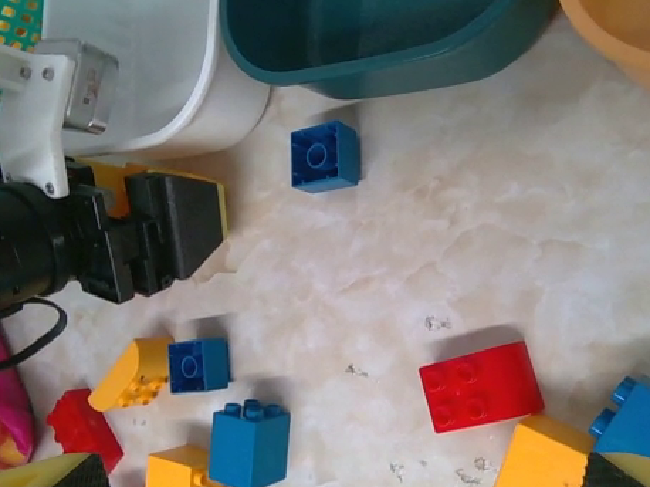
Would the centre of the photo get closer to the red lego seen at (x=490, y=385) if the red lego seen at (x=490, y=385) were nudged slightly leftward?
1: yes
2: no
1: yes
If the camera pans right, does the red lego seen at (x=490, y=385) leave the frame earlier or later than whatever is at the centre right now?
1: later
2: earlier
1: later
